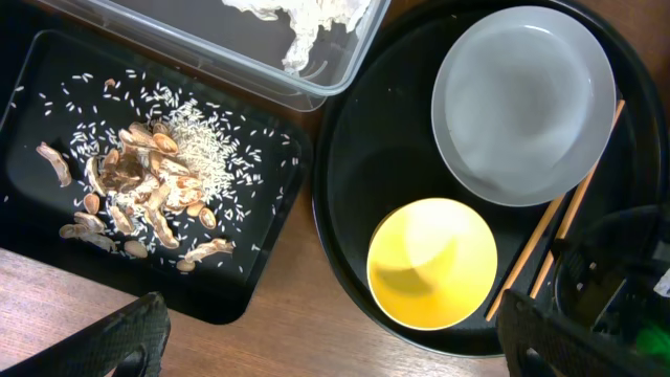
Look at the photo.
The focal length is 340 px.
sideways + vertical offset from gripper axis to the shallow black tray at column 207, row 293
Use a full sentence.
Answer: In the gripper frame, pointing the fingers straight at the shallow black tray at column 207, row 293 calls for a shift of 12.3 cm left and 16.0 cm down.
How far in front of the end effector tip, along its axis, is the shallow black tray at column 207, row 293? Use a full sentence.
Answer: The remaining forward travel before the fingers are even with the shallow black tray at column 207, row 293 is 17.6 cm.
